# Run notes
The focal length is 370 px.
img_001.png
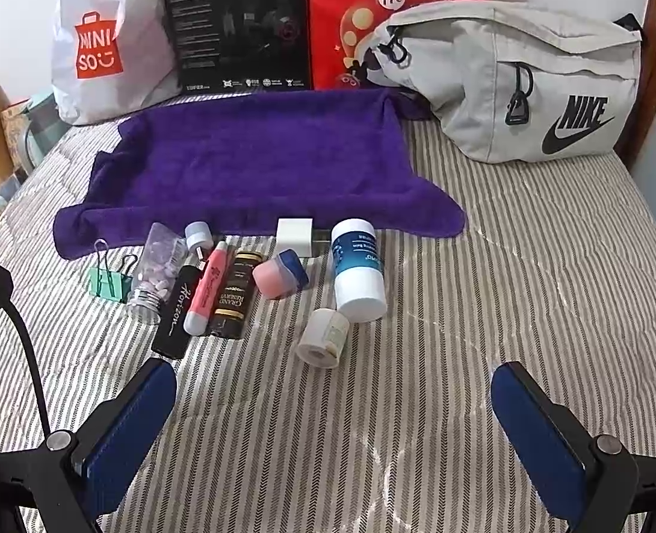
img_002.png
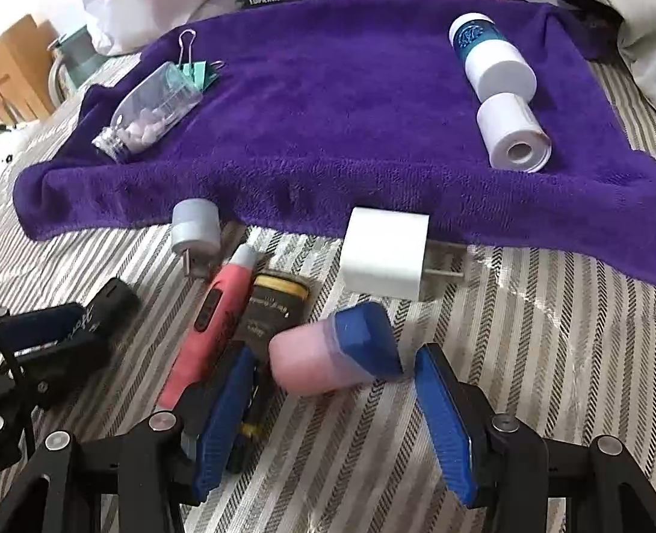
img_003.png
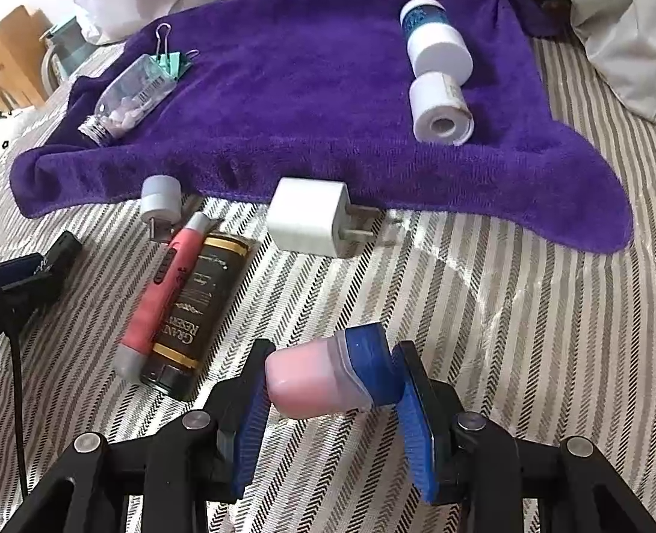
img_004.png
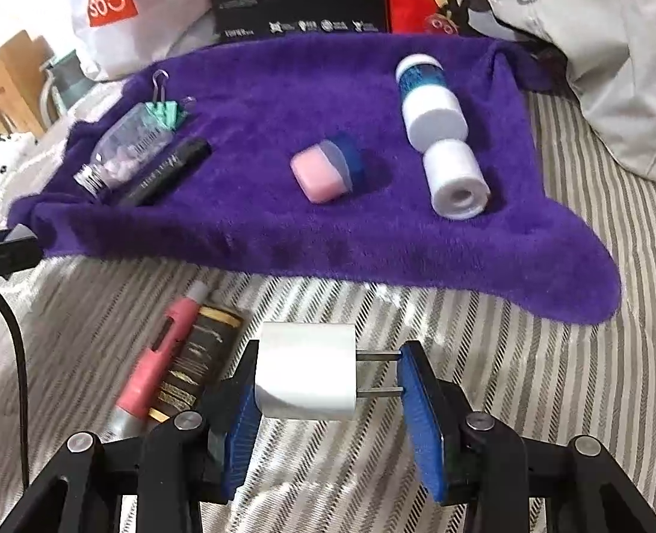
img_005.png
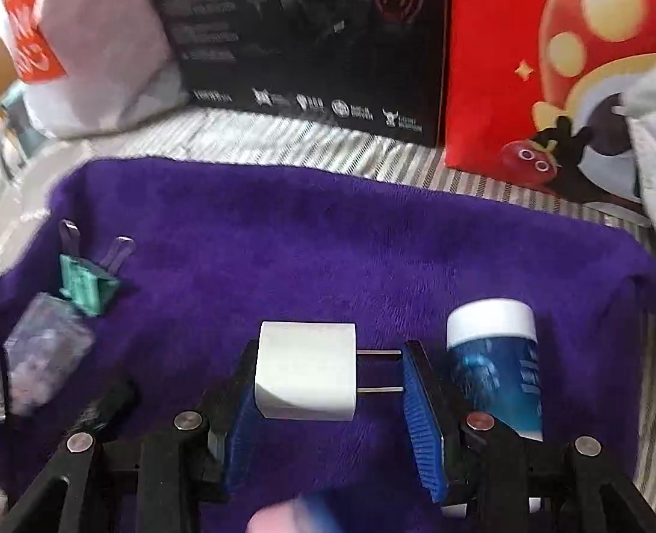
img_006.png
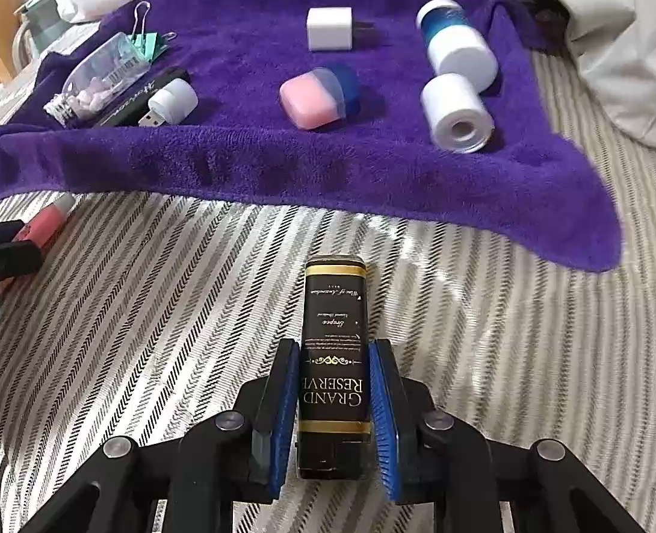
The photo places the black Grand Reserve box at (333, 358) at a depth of 11.6 cm.
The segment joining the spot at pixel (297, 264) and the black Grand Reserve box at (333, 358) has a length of 4.7 cm.
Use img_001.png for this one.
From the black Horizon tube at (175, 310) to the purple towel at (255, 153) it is 21.3 cm.
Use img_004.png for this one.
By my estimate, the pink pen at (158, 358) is 15.6 cm from the camera.
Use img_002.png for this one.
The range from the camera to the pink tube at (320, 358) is 10.2 cm.
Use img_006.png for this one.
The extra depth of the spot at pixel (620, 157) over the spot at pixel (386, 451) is 9.6 cm.
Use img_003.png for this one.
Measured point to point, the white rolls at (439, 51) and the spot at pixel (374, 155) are 9.3 cm apart.
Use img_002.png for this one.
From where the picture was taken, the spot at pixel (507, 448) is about 6.6 cm away.
